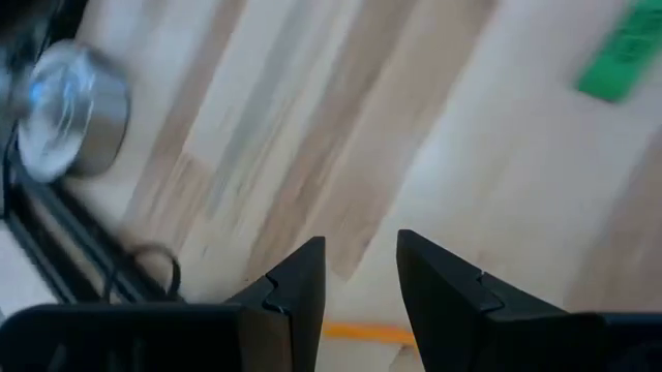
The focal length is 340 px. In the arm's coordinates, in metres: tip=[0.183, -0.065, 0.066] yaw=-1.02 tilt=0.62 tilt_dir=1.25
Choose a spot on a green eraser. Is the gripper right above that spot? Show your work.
Green eraser: pixel (617, 67)
Where the gripper would land: (415, 238)
Error right in the picture ≈ 0.092 m
Error up in the picture ≈ 0.075 m
Picture right, in the arm's axes = (cos(yaw), sin(yaw)) = (cos(-1.02), sin(-1.02)) = (0.523, -0.852)
Picture up, in the arm's axes = (-sin(yaw), cos(yaw)) = (0.852, 0.523)
Move = error right × picture right + error up × picture up = 0.092 × (0.523, -0.852) + 0.075 × (0.852, 0.523) = (0.112, -0.039) m
Goal = tip + move = (0.183, -0.065) + (0.112, -0.039) = (0.295, -0.104) m
Length of the move = √(0.112² + (-0.039)²) = 0.119 m
Lined up (within 0.02 m)? 0.119 ≥ 0.02, so no
